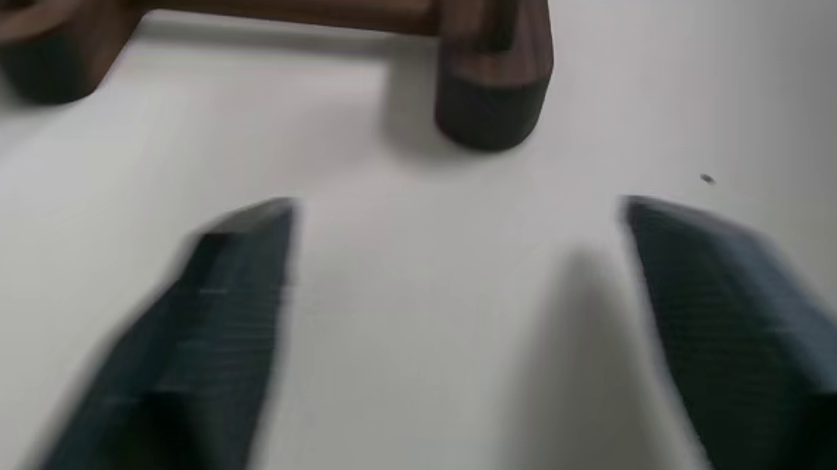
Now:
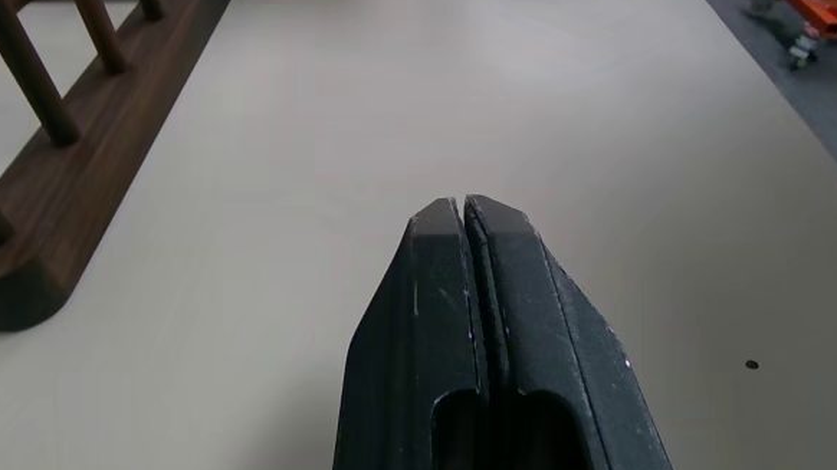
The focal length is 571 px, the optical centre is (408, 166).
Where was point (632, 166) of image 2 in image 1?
[743, 11]
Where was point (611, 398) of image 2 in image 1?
on the gripper
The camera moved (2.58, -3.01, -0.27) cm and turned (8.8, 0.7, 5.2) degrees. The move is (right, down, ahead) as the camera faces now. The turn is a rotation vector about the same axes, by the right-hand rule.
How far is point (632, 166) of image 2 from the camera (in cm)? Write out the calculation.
Same point in image 1: (743, 11)
Lens distortion: small
With the camera's turn undone = (743, 11) rotated by (-8.8, -0.7, -5.2) degrees = (712, 75)
Disparity in y = 75 − 166 = -91 px
Pixels from centre = 75 − 166 = -91 px
Depth = (focal length × move down − pixels from centre × move ahead) / disparity = (571 × (-3.01) − (-91) × (-0.27)) / (-91) = (-1718.71 − 24.57) / (-91) = -1743.28 / (-91) = 19.2 cm
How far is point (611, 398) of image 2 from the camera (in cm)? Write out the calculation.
Same point in image 1: it moves with the camera, so can't triangulate
Estimated depth ≈ 6.1 cm
